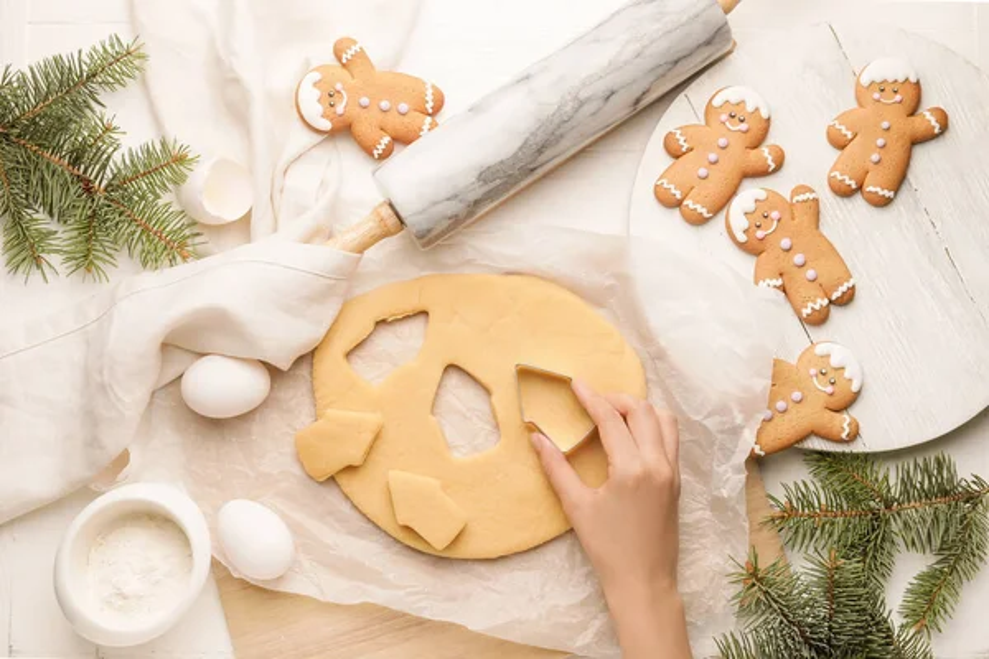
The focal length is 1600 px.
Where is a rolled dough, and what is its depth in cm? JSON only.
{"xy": [492, 358], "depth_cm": 104.7}
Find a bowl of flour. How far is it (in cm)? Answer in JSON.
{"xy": [132, 564], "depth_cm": 97.9}
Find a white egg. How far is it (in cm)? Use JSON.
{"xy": [224, 386], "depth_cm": 101.1}
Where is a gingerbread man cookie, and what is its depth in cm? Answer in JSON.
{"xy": [366, 101], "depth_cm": 107.0}
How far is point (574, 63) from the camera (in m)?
1.044
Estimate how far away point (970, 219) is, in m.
1.054
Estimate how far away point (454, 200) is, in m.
1.029
